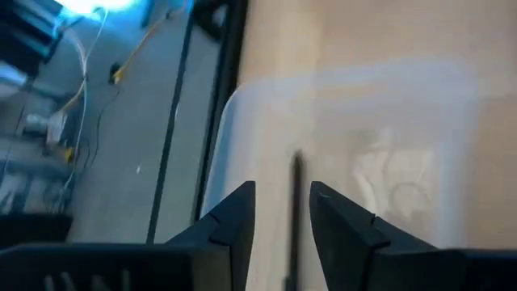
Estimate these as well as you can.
Q: For alignment with the black stick at pixel (296, 194), would you move the gripper left or right?
A: Right for the black stick at pixel (296, 194).
Q: how far is the black stick at pixel (296, 194) off the gripper line vertically in the hand cam
Use cm.
A: Just 6.2 centimeters down.
Q: what's the forward distance to the black stick at pixel (296, 194) from the fingertips along the approach axis
Use cm.
A: 10.6 centimeters from the fingertips.
